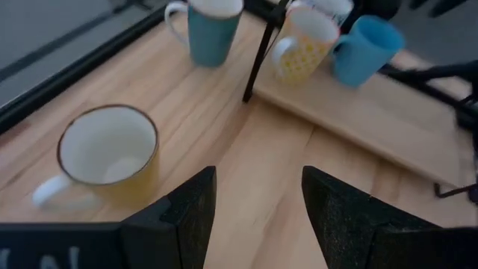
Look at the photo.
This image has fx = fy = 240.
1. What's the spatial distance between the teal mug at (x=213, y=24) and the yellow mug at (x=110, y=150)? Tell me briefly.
I'd say 10.2 inches.
